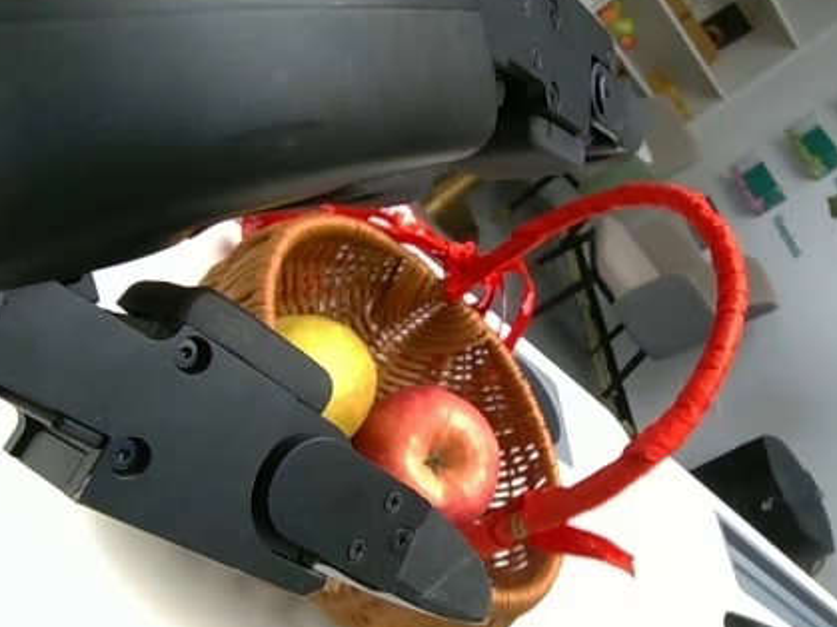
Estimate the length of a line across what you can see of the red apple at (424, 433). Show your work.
Actual size ≈ 6.1 cm
Opposite edges: (380, 401), (494, 486)
Apparent size = sqrt((494 - 380)^2 + (486 - 401)^2) = 142 px
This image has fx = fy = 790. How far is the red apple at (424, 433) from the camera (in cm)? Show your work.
Distance from the camera = focal length * actual size / apparent size = 790 * 6.1 / 142 = 33.9 cm
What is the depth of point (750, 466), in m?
2.459
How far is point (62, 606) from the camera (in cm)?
24.6
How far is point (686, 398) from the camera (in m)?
0.218
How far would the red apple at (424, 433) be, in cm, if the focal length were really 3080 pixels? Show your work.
Distance from the camera = focal length * actual size / apparent size = 3080 * 6.1 / 142 = 132.3 cm
